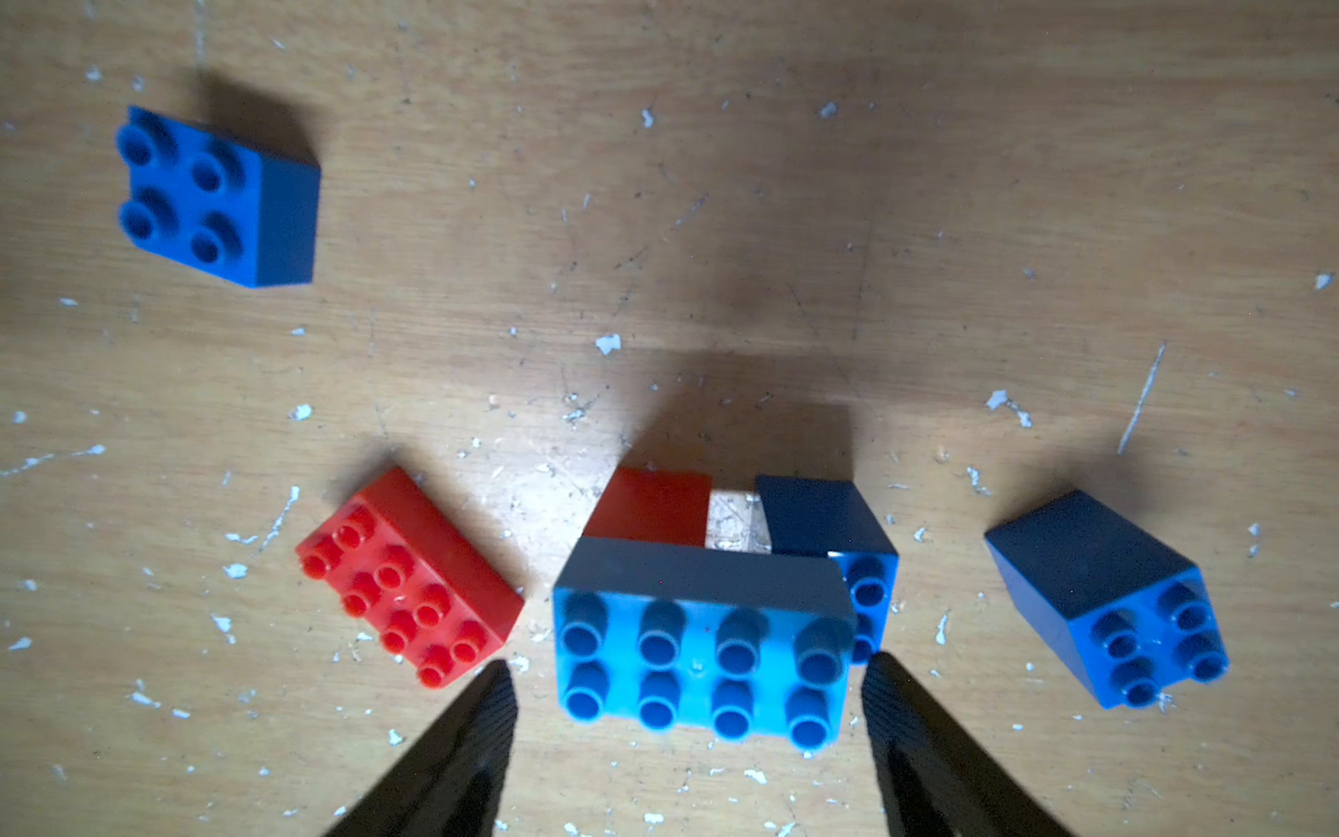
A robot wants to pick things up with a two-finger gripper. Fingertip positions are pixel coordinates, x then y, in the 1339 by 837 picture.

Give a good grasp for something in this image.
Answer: [[393, 658], [460, 466]]

